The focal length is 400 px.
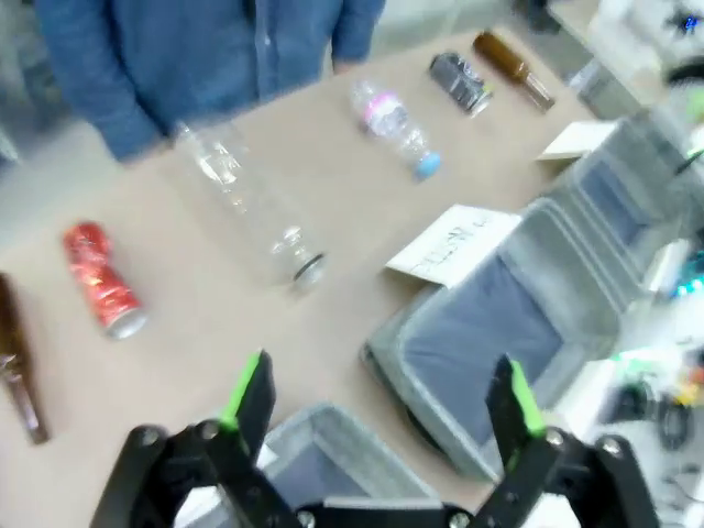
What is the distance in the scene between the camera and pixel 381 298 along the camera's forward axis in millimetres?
470

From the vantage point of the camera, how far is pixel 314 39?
536 millimetres

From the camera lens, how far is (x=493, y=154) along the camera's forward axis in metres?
0.596

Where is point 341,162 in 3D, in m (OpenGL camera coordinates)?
(-0.014, 0.145, -0.522)

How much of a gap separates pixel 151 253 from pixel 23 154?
142.9cm

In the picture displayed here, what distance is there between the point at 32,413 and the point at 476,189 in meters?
0.645

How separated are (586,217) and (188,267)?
1.678 feet

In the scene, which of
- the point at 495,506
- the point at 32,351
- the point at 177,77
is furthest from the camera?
the point at 177,77

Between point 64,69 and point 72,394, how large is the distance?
37.8 cm

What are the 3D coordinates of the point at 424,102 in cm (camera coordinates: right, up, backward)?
(11.6, 26.9, -59.8)

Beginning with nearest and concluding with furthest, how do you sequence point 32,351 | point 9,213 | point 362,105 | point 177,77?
point 32,351 → point 177,77 → point 362,105 → point 9,213

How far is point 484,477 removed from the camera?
1.119 ft

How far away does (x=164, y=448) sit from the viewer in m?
0.088

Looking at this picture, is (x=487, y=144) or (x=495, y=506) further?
(x=487, y=144)

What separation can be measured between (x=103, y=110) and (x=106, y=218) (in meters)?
0.156

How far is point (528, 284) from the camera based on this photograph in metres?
0.512

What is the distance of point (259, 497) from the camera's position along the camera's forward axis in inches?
2.97

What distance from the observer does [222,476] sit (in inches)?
3.21

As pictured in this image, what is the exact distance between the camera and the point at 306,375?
1.373 ft

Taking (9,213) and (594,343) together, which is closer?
(594,343)

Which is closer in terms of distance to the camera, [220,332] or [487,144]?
[220,332]

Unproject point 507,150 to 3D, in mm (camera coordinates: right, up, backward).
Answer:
(258, 199, -607)

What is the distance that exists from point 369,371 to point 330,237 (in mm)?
166
